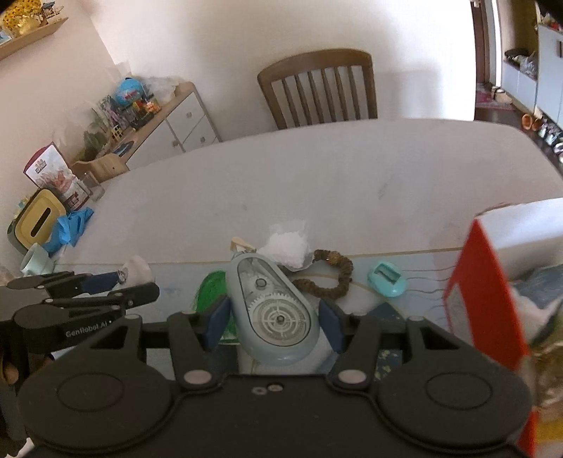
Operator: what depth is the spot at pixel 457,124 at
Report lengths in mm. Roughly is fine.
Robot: 350 millimetres
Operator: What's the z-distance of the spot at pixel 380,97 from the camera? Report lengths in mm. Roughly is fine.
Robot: 950 millimetres
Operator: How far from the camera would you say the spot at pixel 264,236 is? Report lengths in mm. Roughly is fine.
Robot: 324 millimetres
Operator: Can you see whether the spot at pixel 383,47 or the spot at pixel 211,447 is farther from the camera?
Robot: the spot at pixel 383,47
